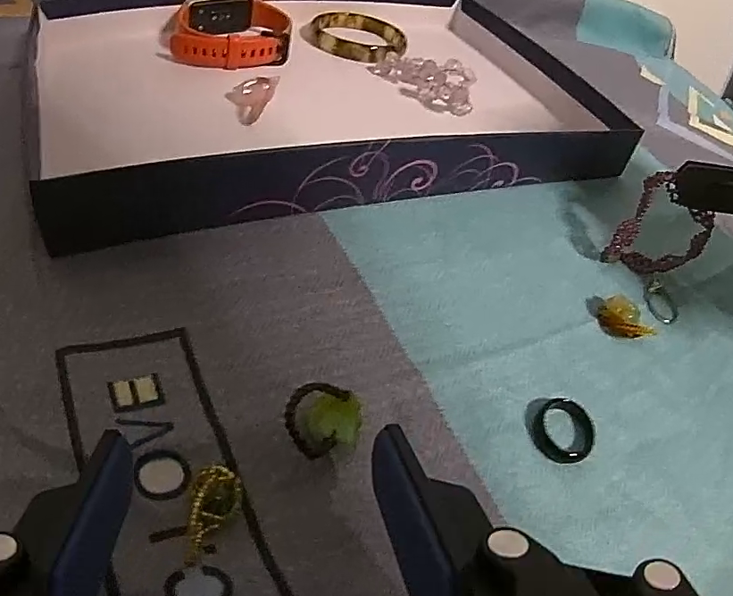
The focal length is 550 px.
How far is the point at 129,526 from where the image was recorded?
115 mm

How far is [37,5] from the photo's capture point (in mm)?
233

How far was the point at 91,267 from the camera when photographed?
16.5 centimetres

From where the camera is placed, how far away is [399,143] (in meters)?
0.20

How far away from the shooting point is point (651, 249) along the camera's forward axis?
0.25 m

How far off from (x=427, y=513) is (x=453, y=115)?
0.24 m

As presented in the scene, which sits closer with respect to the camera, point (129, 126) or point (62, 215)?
point (62, 215)

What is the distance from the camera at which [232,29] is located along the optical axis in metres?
0.30

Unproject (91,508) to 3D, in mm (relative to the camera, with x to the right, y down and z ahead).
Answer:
(-47, 38, 82)

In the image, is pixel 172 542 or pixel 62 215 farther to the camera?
pixel 62 215

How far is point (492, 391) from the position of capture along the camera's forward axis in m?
0.17

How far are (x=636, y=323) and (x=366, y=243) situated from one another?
0.366 feet

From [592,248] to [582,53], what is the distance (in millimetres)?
301

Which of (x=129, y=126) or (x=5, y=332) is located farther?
(x=129, y=126)

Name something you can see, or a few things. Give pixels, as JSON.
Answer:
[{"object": "purple bracelet", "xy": [662, 233]}]

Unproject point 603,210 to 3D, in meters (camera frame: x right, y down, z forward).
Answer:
(0.124, -0.044, 0.263)

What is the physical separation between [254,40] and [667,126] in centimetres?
32.3

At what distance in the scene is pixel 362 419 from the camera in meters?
0.15
